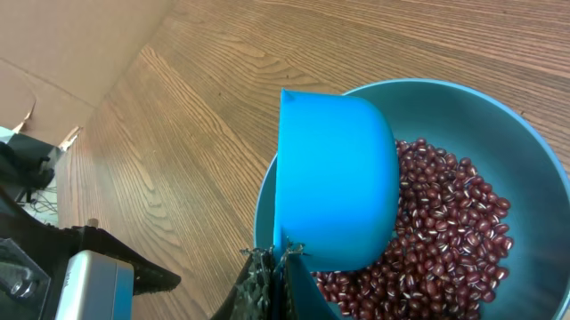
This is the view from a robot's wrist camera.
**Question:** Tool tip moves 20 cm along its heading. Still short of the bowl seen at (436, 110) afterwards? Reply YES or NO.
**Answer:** NO

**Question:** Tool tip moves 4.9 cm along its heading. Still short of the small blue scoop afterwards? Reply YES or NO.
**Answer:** NO

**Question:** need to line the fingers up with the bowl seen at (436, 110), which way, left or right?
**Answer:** right

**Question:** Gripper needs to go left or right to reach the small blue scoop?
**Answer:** right

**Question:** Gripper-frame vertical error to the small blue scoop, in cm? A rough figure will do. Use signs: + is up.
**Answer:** 3

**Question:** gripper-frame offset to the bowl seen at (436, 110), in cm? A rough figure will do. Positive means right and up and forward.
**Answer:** 10, 2, 11

